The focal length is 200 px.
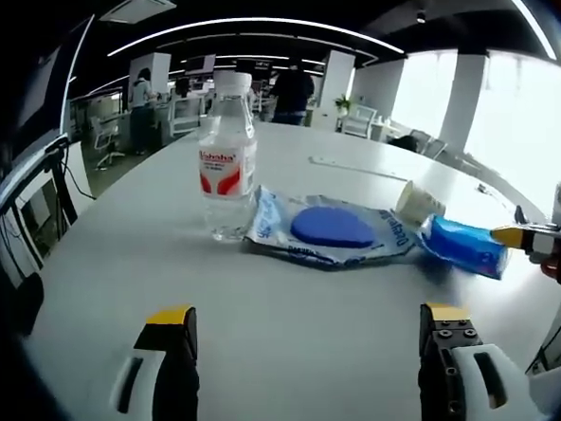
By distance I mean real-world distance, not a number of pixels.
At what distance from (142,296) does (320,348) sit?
17.0 centimetres

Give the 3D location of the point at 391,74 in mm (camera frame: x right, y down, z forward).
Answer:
(2512, -3332, 3418)

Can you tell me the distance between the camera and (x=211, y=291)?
168 millimetres

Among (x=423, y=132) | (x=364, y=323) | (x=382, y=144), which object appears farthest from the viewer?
(x=423, y=132)

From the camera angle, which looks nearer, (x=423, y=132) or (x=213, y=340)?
(x=213, y=340)

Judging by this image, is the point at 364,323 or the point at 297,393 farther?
the point at 364,323

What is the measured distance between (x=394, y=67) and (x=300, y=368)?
17.787 feet

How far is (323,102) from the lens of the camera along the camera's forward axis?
4.939 metres

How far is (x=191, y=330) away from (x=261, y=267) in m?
0.117

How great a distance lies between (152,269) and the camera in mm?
176

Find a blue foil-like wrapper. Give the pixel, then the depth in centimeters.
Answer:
(467, 246), 17.5 centimeters

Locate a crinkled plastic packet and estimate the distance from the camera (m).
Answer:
(330,231), 0.241 m

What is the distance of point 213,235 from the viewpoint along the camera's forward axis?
226mm

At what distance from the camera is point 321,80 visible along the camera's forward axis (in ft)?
16.056

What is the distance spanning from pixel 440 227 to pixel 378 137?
3301mm

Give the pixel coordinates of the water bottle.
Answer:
(227, 160)

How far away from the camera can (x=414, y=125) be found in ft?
9.620

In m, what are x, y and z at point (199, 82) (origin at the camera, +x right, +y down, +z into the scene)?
(-1.391, -2.108, 2.635)

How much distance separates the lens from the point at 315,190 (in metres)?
0.363

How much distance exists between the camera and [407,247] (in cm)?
22.4
